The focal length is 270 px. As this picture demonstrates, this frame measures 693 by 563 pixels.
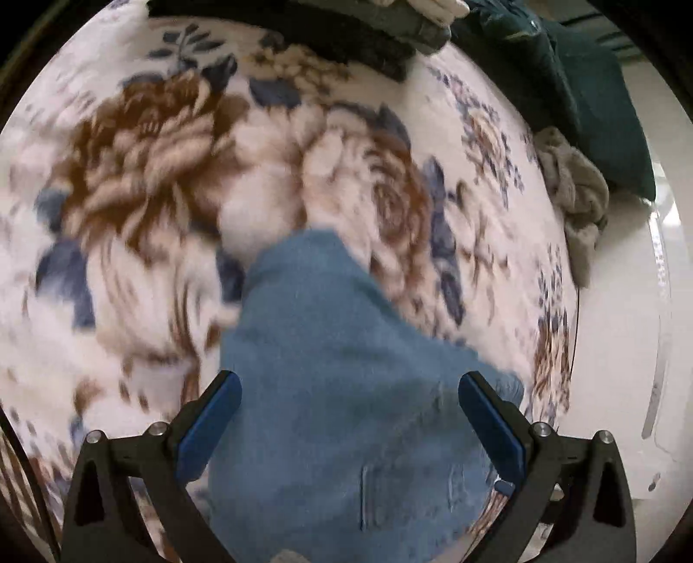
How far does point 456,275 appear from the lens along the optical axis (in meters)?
0.224

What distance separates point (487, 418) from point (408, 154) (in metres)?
0.208

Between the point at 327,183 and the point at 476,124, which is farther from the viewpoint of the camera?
the point at 476,124

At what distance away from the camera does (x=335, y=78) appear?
173 millimetres

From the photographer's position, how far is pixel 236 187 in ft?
0.437

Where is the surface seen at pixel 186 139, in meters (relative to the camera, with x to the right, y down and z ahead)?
(-0.095, -0.090, 0.116)

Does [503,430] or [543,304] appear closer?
[503,430]

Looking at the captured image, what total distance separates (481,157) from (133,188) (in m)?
0.351

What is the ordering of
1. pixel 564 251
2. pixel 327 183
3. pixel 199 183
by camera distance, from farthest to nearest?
pixel 564 251
pixel 327 183
pixel 199 183

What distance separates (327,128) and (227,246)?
0.110m

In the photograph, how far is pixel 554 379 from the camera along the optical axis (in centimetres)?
39.2

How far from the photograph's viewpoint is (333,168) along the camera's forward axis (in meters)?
0.166

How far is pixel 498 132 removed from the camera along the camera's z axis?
0.312 metres

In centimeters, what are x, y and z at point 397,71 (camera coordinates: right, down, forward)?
(5.3, -23.0, 20.3)

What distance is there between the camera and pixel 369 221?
0.588ft

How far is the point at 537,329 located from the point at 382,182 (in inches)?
13.36

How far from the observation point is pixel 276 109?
146 mm

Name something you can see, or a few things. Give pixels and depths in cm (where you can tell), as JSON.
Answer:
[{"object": "floral blanket", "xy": [151, 173], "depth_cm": 10.7}, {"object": "jeans", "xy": [338, 389]}]
